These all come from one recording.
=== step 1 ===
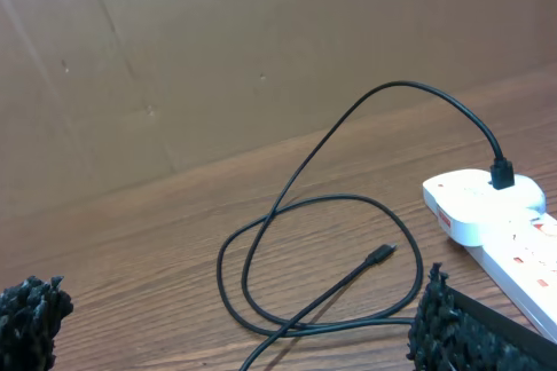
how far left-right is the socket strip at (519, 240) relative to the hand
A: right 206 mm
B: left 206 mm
A
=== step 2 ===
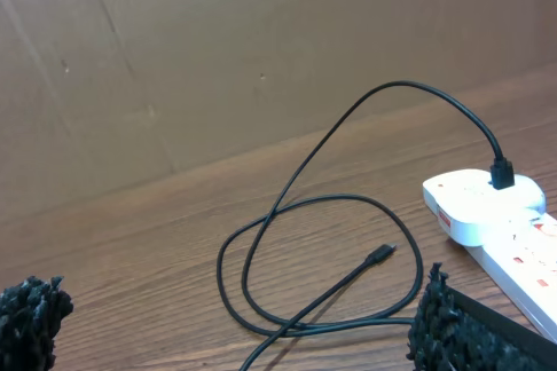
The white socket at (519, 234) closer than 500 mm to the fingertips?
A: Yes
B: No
A
